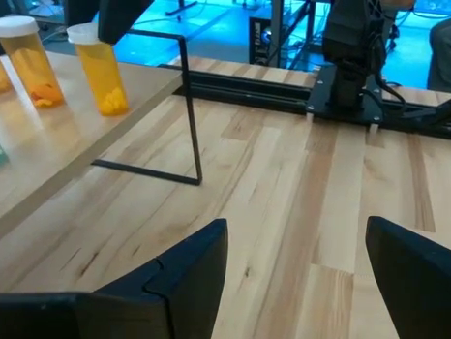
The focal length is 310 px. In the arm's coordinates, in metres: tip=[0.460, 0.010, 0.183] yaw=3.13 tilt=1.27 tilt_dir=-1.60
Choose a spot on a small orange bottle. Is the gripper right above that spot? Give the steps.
Small orange bottle: pixel (15, 29)
Going straight down, the gripper lands: below the image
Gap right in the image ≈ -0.183 m
Gap up in the image ≈ 0.152 m
Image right, in the arm's axes = (cos(yaw), sin(yaw)) = (cos(3.13), sin(3.13)) = (-1.000, 0.012)
Image up, in the arm's axes = (-sin(yaw), cos(yaw)) = (-0.012, -1.000)
Move = gap right × image right + gap up × image up = -0.183 × (-1.000, 0.012) + 0.152 × (-0.012, -1.000) = (0.181, -0.154) m
New position = tip + move = (0.460, 0.010) + (0.181, -0.154) = (0.641, -0.144) m
Distance to move = √(0.181² + (-0.154)²) = 0.238 m
Lined up (within 0.02 m)? 0.238 ≥ 0.02, so no
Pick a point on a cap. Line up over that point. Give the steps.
Cap: pixel (81, 32)
Going straight down, the gripper lands: below the image
Gap right in the image ≈ -0.134 m
Gap up in the image ≈ 0.142 m
Image right, in the arm's axes = (cos(yaw), sin(yaw)) = (cos(3.13), sin(3.13)) = (-1.000, 0.012)
Image up, in the arm's axes = (-sin(yaw), cos(yaw)) = (-0.012, -1.000)
Move = gap right × image right + gap up × image up = -0.134 × (-1.000, 0.012) + 0.142 × (-0.012, -1.000) = (0.132, -0.144) m
New position = tip + move = (0.460, 0.010) + (0.132, -0.144) = (0.592, -0.134) m
Distance to move = √(0.132² + (-0.144)²) = 0.195 m
Lined up before the move (within 0.02 m)? 0.195 ≥ 0.02, so no
